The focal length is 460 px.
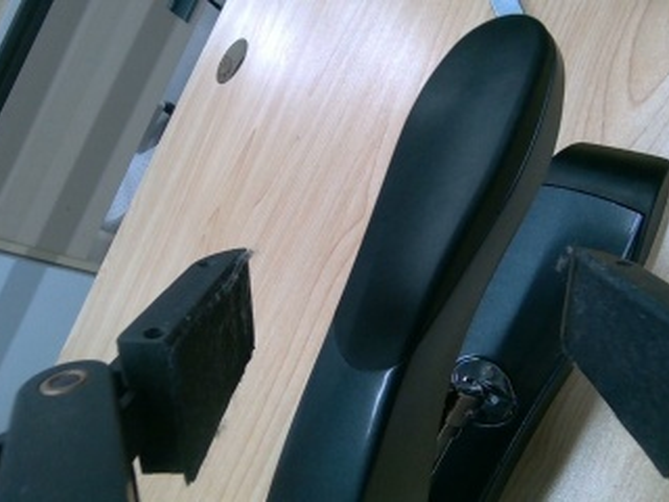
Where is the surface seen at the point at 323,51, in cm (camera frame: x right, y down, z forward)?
(-0.8, -15.2, 34.6)

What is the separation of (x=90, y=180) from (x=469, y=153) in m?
1.500

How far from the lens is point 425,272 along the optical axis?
105 millimetres

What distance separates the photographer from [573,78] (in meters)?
0.199

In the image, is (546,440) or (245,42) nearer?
(546,440)

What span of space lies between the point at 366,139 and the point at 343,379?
0.196 metres

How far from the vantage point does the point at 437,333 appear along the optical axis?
4.27 inches

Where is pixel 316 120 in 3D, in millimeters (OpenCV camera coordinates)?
(-12, -93, 325)

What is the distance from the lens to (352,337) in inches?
4.61

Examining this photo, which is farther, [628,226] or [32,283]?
[32,283]

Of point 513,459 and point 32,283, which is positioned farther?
point 32,283

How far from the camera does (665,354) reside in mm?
67

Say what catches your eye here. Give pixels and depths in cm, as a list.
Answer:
- black stapler (442, 241): 10.4 cm

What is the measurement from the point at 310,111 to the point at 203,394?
0.932 ft

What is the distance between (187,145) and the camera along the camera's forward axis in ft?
1.517

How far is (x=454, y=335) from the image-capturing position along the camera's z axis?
11.2 centimetres

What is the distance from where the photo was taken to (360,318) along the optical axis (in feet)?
0.380

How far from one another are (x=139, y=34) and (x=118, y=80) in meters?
0.150
